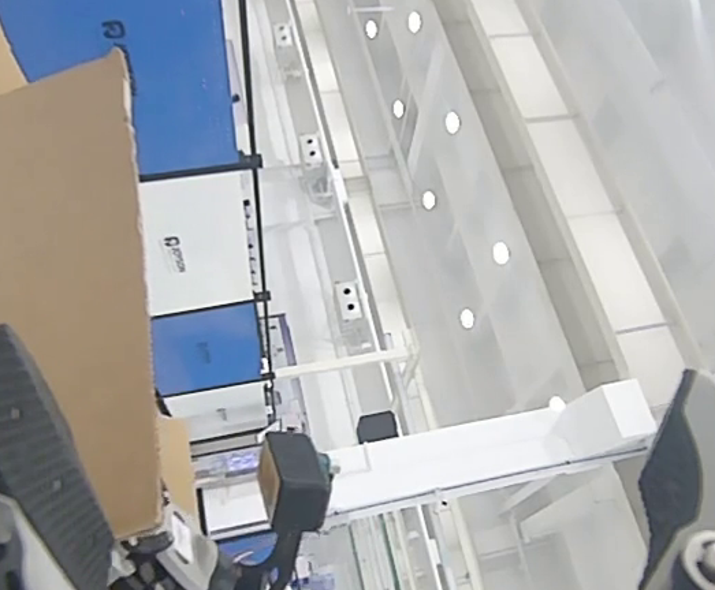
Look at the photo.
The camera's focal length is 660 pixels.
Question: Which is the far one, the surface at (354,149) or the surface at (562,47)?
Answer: The surface at (354,149).

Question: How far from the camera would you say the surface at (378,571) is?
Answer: 7.28 meters.

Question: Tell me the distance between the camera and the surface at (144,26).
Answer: 2.63 meters.

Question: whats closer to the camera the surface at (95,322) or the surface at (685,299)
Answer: The surface at (95,322).

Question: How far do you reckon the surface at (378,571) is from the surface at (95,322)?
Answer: 7.73 meters.

